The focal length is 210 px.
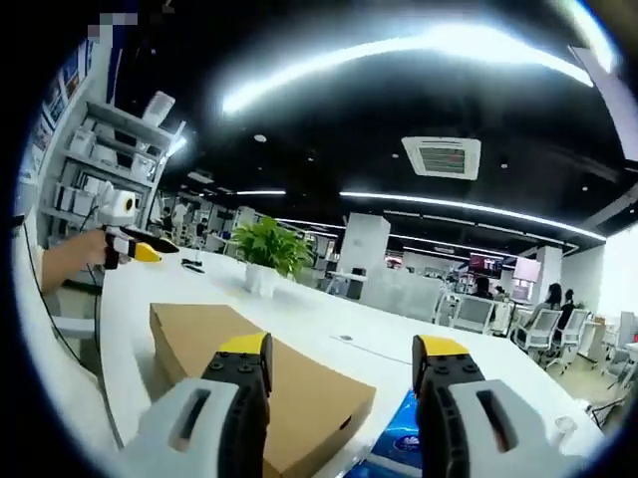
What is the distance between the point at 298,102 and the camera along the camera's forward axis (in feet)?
6.79

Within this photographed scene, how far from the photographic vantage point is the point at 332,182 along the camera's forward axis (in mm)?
4198

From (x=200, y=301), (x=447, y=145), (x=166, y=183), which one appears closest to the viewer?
(x=200, y=301)

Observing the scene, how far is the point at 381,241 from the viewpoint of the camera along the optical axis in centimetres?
520.6

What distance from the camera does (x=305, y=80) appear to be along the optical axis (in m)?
1.70

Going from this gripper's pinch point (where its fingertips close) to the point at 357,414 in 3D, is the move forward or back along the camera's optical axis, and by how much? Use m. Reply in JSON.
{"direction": "forward", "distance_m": 0.020}

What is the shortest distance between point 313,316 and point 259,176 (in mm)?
4548

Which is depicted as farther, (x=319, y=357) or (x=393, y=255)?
(x=393, y=255)

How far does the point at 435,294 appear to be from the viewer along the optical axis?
3.569 ft

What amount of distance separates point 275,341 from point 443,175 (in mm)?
3100

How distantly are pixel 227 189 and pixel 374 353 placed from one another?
593.6 centimetres

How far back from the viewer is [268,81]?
1.68 meters

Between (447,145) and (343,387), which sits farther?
(447,145)

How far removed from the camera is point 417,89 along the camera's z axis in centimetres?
150.6

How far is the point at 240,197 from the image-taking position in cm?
512.1

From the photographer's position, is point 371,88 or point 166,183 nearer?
point 371,88

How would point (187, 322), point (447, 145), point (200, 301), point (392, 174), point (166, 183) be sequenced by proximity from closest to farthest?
1. point (187, 322)
2. point (200, 301)
3. point (447, 145)
4. point (392, 174)
5. point (166, 183)

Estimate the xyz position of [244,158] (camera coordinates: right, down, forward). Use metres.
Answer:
(-1.881, -1.732, 3.746)

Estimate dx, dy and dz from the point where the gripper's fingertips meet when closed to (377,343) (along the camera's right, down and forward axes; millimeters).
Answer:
(113, 250, 453)

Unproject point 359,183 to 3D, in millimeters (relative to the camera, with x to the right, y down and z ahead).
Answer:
(443, -1162, 3956)

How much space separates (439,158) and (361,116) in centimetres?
110.6

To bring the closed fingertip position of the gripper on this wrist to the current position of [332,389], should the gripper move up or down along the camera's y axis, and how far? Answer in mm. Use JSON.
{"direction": "down", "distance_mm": 90}

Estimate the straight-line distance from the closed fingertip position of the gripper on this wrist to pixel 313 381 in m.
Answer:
0.11

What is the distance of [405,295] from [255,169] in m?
4.20

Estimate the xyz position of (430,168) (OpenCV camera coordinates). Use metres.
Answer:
(1.302, -1.040, 2.585)

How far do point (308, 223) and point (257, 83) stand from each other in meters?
3.87

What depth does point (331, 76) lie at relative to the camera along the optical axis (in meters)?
1.61
